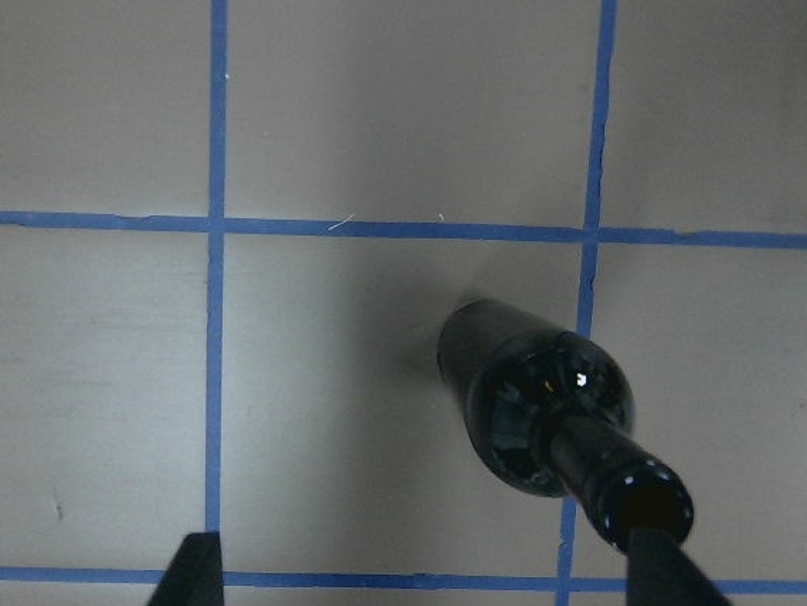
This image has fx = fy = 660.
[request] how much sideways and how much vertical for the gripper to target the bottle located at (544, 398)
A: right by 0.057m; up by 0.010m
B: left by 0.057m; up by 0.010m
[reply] A: right by 0.057m; up by 0.010m
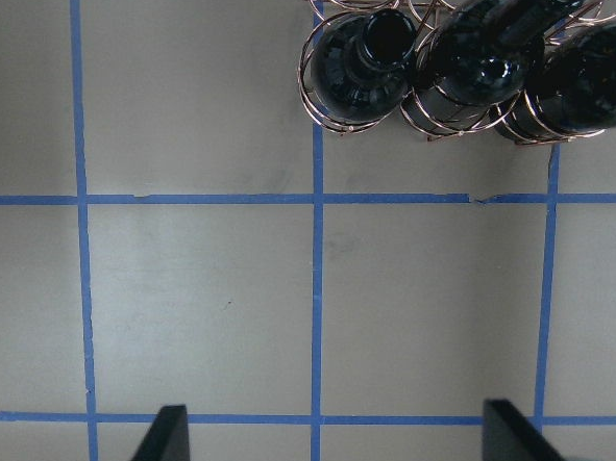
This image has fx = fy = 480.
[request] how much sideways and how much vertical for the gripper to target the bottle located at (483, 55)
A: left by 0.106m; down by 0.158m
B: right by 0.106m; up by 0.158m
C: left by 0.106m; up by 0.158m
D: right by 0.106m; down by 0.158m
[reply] B: right by 0.106m; up by 0.158m
